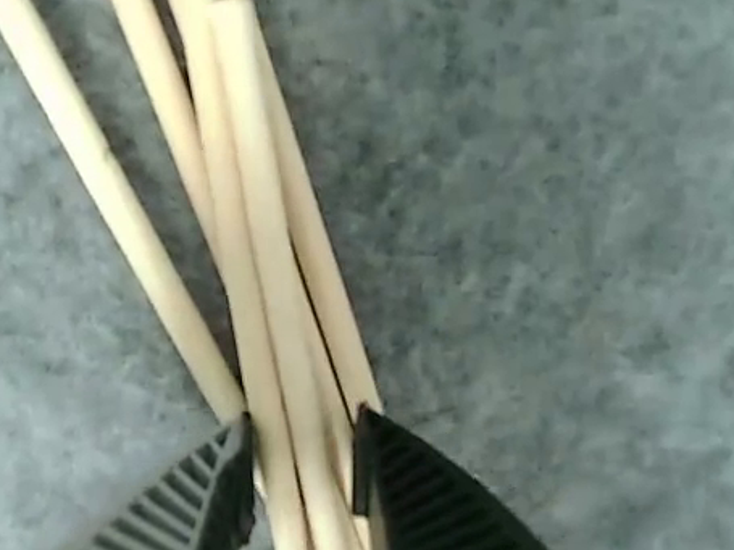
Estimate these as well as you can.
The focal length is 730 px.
> how about point column 283, row 281, is it farther than 20 cm from the camera
Yes or no?
no
> how about point column 294, row 360, is it farther than 20 cm from the camera
Yes or no?
no
> how about point column 205, row 155, is it farther than 7.5 cm from the camera
Yes or no?
yes
> how about point column 671, row 433, is it farther than 7 cm from the camera
Yes or no?
yes
